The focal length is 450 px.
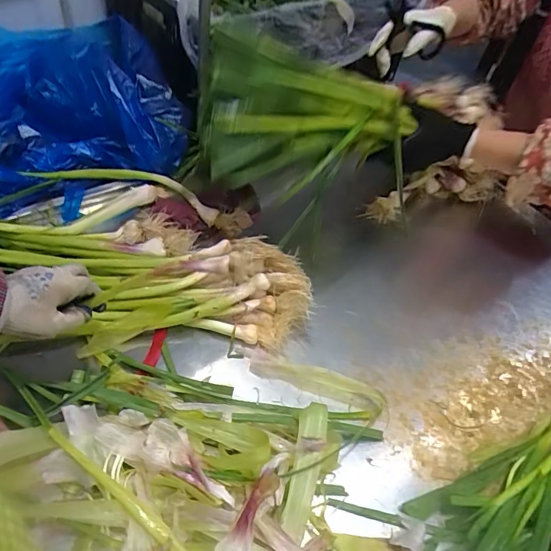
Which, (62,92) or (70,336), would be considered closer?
(70,336)

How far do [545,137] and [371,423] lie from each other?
511 mm

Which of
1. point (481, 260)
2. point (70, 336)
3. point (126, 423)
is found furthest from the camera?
point (481, 260)

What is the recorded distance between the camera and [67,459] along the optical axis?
469 mm

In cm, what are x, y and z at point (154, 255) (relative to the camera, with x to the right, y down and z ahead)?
(-20.1, -2.9, 73.8)

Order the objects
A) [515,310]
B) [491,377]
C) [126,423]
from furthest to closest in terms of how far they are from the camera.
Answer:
[515,310] > [491,377] > [126,423]

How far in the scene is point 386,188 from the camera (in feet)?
3.131

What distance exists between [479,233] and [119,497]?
0.857 m

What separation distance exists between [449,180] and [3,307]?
836mm

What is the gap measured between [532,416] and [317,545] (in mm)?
391

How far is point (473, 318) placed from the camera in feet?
2.595

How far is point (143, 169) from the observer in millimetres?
864

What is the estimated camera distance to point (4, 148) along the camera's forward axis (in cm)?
82.0

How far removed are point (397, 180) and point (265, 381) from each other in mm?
497

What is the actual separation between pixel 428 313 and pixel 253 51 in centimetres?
52.0

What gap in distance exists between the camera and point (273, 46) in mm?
796

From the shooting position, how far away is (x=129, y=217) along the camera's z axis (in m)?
0.812

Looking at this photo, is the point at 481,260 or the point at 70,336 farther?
the point at 481,260

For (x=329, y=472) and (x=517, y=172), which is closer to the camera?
(x=329, y=472)

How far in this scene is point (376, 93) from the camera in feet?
2.748

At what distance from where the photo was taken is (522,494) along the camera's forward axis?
21.12 inches

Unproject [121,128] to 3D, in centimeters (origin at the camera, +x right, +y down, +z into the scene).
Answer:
(-28.4, -26.1, 84.3)

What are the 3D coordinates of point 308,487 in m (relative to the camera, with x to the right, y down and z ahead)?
(0.038, 0.251, 0.506)
